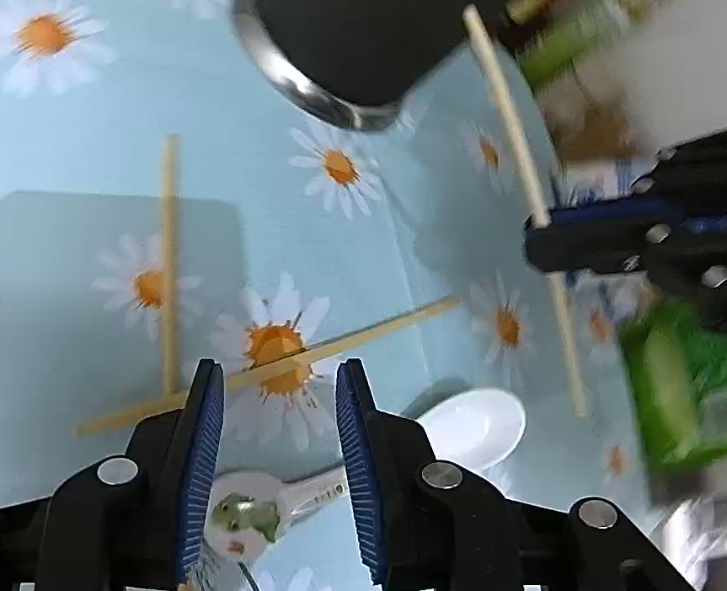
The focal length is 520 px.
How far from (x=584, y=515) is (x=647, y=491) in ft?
1.260

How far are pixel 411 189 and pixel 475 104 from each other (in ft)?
0.472

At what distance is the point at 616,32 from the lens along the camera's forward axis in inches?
15.96

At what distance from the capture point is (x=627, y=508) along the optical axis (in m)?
0.335

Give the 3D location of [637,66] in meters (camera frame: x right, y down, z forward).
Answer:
(0.282, -0.215, 0.431)

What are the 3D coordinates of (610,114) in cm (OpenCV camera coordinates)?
(21.9, -14.9, 39.6)

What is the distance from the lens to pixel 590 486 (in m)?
0.305

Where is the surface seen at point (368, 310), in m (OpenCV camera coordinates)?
(0.002, 0.007, 0.225)

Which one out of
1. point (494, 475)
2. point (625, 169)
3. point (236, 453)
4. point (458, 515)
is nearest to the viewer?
point (458, 515)

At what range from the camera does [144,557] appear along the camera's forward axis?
62 mm

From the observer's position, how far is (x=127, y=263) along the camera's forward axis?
160mm

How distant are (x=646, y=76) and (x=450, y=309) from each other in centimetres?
36.0

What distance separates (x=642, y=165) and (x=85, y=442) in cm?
42.4

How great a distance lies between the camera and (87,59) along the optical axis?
17.1 cm

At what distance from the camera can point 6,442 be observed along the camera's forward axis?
0.116 m

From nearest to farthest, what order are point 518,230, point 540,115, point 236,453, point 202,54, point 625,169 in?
point 236,453, point 202,54, point 518,230, point 625,169, point 540,115

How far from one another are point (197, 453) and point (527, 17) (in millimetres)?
506

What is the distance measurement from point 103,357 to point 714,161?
0.800 ft

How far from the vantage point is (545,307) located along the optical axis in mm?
333

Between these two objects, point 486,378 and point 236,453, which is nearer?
point 236,453

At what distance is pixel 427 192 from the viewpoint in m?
0.286

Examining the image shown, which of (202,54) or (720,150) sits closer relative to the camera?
(720,150)

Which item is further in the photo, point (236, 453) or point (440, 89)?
point (440, 89)
